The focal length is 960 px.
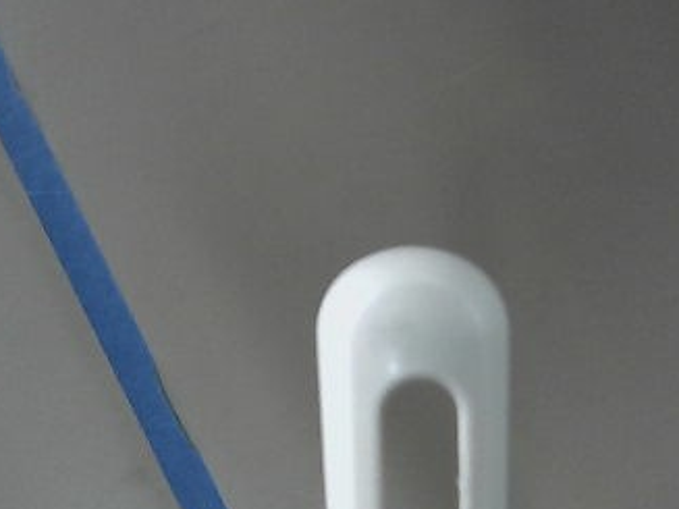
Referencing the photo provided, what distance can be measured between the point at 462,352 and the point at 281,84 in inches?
5.15

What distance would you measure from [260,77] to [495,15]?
6.1 cm

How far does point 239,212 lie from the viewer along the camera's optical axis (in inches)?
9.46

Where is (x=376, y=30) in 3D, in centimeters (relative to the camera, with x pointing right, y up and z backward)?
(0.9, 5.6, -24.7)

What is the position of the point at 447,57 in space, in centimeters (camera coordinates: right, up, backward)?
(2.7, 4.9, -24.6)

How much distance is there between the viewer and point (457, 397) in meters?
0.132

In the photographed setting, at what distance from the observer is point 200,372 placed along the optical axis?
0.772ft

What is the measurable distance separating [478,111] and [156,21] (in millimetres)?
83

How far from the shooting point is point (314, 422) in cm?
23.4

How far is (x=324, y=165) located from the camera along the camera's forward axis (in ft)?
0.795

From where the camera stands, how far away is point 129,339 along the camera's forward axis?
0.236 meters

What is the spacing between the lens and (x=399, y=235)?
0.789 feet

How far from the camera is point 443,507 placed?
229 mm

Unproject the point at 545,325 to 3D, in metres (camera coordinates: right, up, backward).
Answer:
(0.051, -0.018, -0.239)

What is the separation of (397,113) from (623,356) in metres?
0.083

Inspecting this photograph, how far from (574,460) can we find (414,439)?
1.62 inches

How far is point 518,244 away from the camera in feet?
0.791

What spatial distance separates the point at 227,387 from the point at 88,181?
0.061 meters
